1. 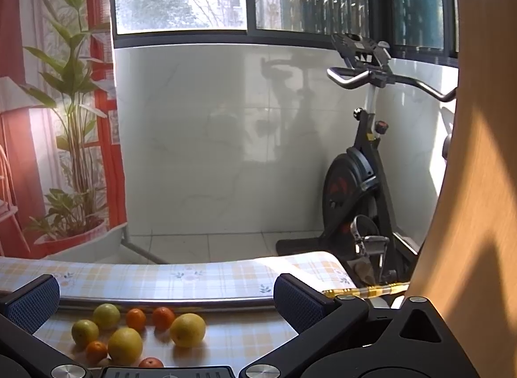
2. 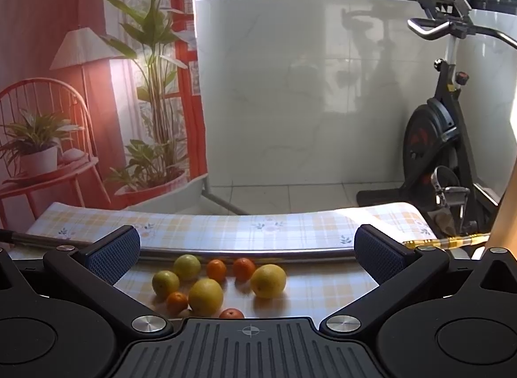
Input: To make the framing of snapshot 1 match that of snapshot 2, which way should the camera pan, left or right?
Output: Left
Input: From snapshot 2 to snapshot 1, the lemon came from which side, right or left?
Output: Right
